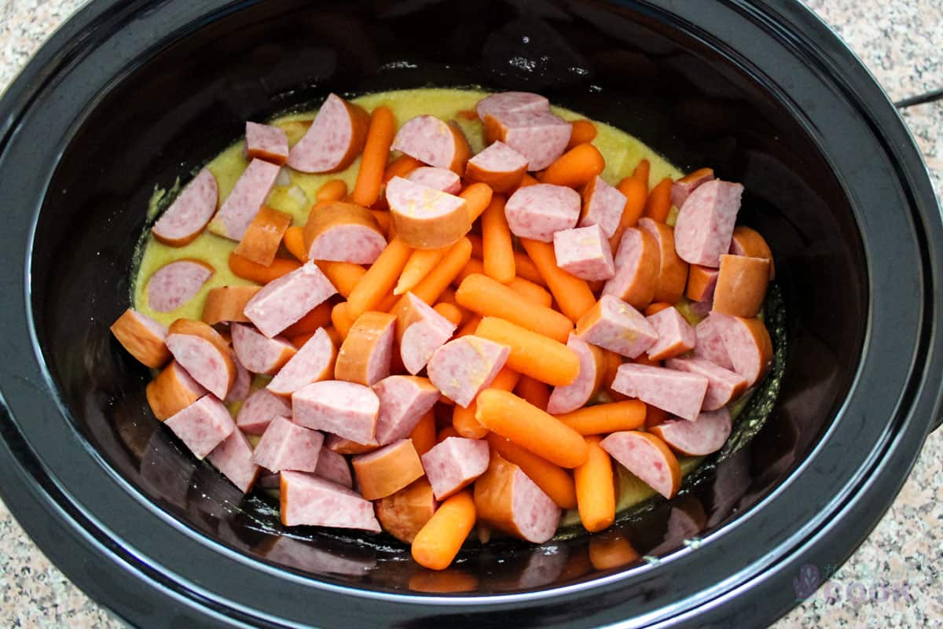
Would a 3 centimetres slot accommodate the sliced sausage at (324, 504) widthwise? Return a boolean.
true

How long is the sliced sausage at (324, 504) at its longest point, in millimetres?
I'd guess 42 millimetres.

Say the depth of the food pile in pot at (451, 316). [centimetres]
Looks like 58.4 centimetres.

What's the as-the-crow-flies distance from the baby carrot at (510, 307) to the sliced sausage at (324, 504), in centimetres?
~10.9 centimetres

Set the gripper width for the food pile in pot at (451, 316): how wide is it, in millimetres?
265 millimetres wide.

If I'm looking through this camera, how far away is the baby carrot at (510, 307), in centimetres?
Approximately 57.3 centimetres.

